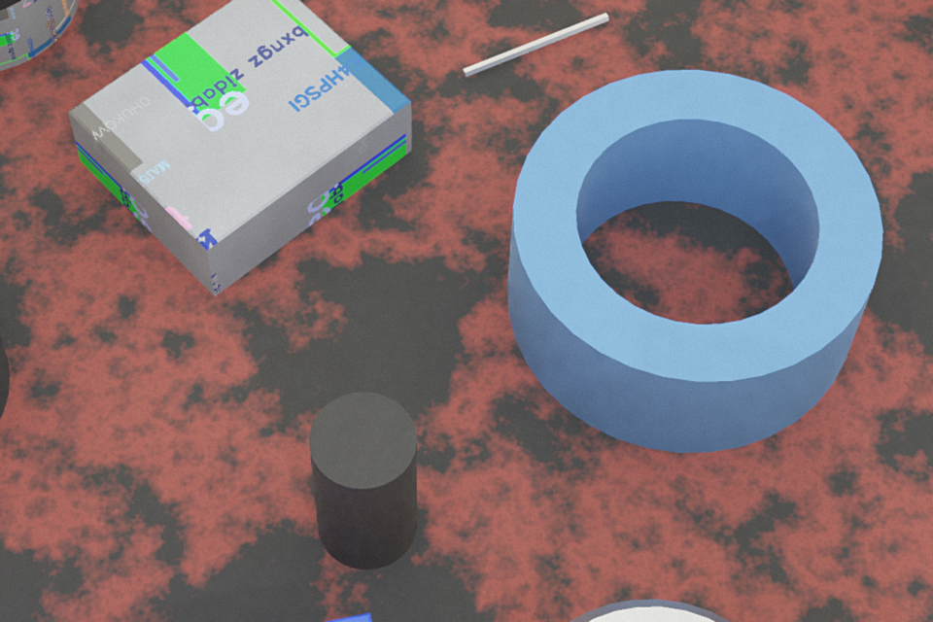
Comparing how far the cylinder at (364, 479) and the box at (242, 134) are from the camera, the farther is the box.
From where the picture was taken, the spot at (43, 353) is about 66.3 cm away.
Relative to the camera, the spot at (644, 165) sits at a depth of 67.5 cm.
